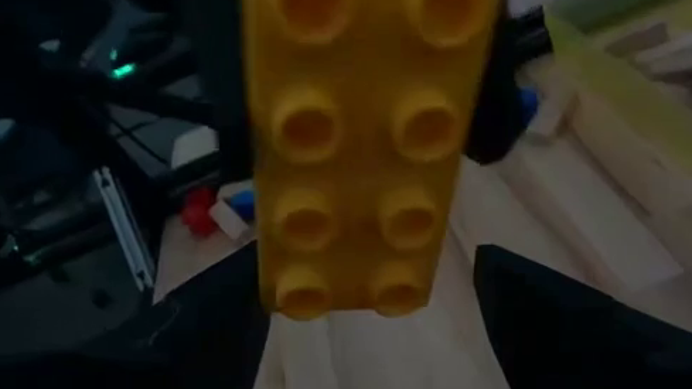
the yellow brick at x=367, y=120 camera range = 6.8 centimeters
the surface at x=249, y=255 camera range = 9.6 centimeters
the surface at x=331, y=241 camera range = 7.6 centimeters
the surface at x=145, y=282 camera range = 53.2 centimeters
